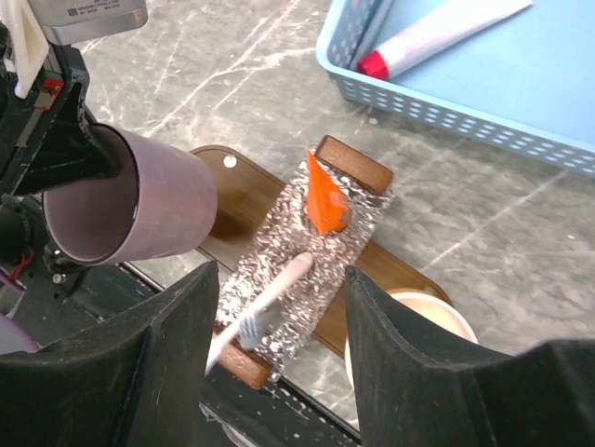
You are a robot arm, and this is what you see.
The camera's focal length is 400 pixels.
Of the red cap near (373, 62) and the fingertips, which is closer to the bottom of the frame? The fingertips are nearer the bottom of the frame than the red cap near (373, 62).
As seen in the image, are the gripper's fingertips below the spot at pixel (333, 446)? Nope.
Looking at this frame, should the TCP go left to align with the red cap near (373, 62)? Nope
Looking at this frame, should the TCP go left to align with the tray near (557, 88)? Nope
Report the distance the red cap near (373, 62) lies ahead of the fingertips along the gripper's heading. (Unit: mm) I'd say 260 mm.
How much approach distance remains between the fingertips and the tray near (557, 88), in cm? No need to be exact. Estimated 24 cm.
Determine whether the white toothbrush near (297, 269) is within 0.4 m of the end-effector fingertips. Yep
